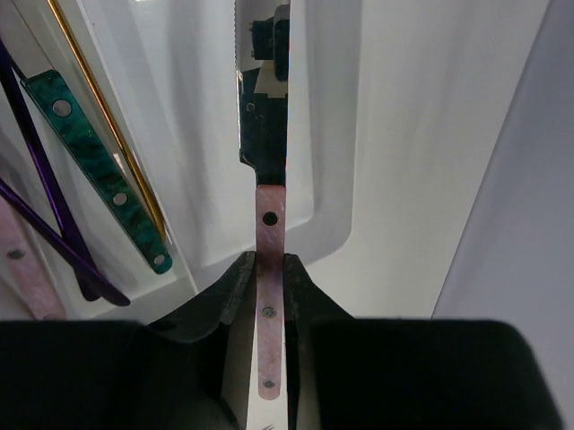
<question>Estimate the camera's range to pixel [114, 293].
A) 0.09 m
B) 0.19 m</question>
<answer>B)</answer>
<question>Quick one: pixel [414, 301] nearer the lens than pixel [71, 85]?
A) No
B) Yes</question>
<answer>A)</answer>
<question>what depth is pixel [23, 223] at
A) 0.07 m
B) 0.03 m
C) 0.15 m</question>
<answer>C)</answer>
